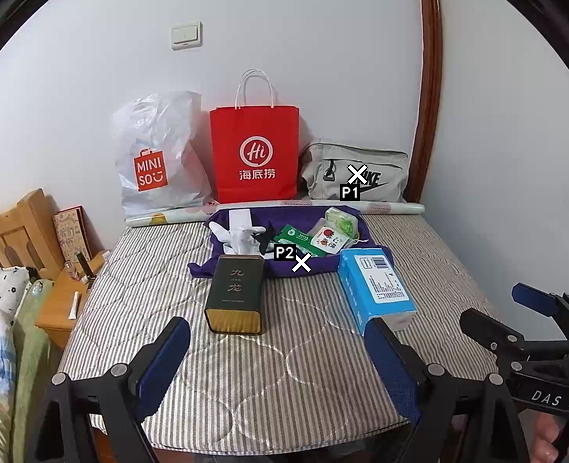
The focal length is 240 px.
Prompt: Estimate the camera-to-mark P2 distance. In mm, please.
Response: Maybe 435 millimetres.

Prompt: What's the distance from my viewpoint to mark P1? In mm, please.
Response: Its depth is about 651 millimetres.

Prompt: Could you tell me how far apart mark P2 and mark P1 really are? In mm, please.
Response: I'd say 357 millimetres.

